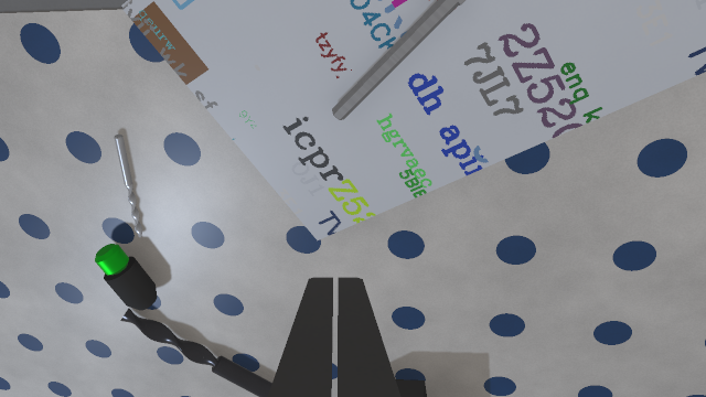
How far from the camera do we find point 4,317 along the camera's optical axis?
0.38 metres

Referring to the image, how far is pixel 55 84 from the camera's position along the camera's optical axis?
0.850 feet

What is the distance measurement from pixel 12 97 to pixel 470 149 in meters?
0.22

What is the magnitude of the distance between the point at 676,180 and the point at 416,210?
112mm

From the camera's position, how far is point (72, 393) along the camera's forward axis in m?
0.42

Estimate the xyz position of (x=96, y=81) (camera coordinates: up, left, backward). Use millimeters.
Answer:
(54, 118, -254)

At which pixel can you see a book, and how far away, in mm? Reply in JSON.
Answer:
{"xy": [428, 102], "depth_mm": 207}

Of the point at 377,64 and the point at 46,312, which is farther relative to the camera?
the point at 46,312

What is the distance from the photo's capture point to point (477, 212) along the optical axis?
26.0 cm

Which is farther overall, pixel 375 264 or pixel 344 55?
pixel 375 264

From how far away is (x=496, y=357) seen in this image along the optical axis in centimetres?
31.7

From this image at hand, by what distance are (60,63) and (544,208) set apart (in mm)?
231

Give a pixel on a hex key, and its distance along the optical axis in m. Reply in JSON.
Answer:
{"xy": [395, 56], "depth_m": 0.193}

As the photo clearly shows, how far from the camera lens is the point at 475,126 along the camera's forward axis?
20.9cm

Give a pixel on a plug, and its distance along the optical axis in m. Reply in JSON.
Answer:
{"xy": [126, 277], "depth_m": 0.306}

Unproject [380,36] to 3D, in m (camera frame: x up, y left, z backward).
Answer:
(0.057, -0.010, -0.196)

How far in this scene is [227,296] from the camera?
12.83 inches

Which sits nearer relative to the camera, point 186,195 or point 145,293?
point 186,195

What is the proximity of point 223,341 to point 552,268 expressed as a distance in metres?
0.21

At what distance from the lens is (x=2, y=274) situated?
0.35 meters
